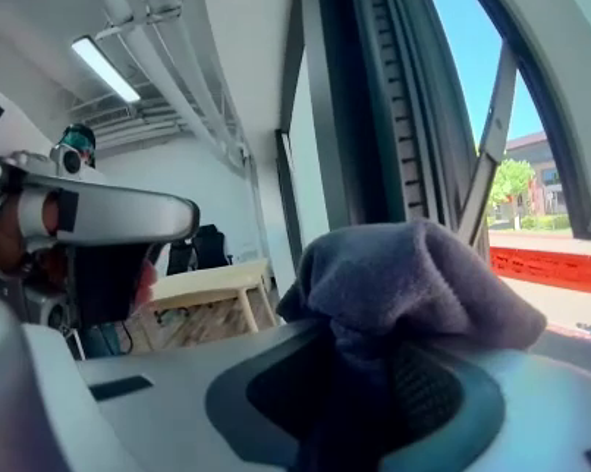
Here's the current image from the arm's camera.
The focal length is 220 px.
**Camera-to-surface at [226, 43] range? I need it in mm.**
720 mm

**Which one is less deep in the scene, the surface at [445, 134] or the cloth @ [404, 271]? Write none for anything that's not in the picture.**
the cloth @ [404, 271]

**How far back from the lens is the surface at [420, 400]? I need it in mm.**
68 mm

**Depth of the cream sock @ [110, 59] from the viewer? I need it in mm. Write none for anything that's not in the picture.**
none

